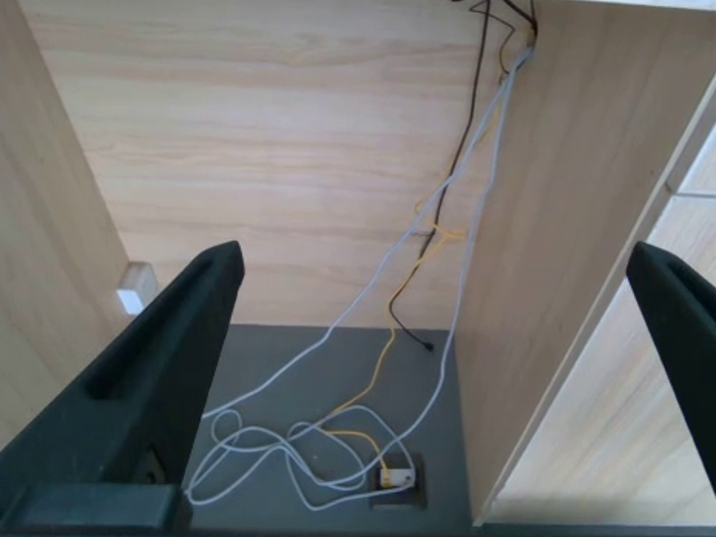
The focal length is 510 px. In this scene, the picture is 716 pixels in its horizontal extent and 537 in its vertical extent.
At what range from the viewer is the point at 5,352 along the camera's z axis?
2.606 ft

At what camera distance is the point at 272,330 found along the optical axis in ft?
4.033

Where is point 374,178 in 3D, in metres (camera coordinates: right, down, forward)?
(0.031, -0.161, 0.952)

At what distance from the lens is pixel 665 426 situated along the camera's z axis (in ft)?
2.057

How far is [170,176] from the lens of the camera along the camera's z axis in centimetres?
97.8

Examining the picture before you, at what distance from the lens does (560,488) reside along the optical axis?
76.8 cm

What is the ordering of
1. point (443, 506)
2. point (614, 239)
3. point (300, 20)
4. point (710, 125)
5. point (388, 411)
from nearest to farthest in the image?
point (710, 125)
point (614, 239)
point (300, 20)
point (443, 506)
point (388, 411)

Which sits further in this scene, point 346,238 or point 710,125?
point 346,238

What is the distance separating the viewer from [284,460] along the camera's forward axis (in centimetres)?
104.5

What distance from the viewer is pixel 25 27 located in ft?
2.622

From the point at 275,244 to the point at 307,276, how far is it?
10.6 centimetres

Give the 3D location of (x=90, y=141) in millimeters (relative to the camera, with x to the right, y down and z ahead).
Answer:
(-452, -215, 935)

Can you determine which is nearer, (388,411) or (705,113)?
(705,113)

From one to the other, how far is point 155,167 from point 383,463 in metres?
0.687

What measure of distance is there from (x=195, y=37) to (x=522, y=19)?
477 mm

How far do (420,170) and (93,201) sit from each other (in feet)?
1.926

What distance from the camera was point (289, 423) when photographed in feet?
3.573

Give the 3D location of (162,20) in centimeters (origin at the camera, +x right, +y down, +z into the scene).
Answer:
(-27.9, -35.7, 78.8)

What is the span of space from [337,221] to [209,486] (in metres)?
0.566

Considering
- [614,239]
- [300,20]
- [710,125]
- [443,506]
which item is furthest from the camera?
[443,506]

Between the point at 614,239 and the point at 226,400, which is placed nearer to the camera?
the point at 614,239

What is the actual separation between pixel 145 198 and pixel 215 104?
0.254m

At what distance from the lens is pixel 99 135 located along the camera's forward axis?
0.926 m
